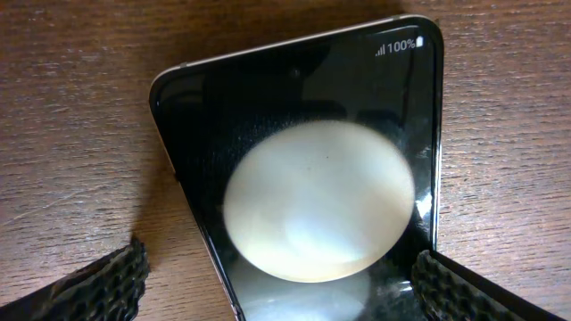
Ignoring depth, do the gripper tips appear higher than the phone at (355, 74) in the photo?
no
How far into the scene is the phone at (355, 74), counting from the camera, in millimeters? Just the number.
70
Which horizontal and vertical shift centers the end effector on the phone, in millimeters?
18 right and 60 up
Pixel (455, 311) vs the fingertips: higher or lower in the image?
lower
